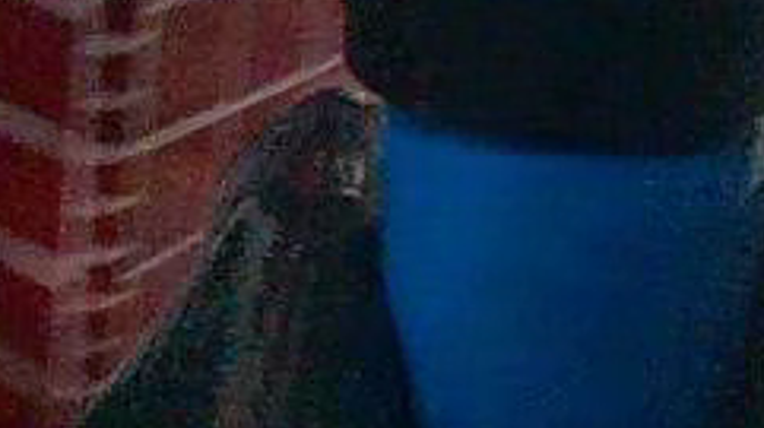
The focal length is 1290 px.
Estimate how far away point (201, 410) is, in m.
0.061
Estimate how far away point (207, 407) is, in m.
0.061
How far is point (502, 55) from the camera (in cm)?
6.0
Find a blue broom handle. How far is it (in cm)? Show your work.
Location: (559, 343)
Opposite edges: (402, 356), (727, 387)
Size in pixels = √((727 − 402)² + (387 − 356)²) = 326 px
Physical size ≈ 1.7 cm
Distance = focal length × physical size / size in pixels = 1290 × 1.7 / 326 = 6.7 cm
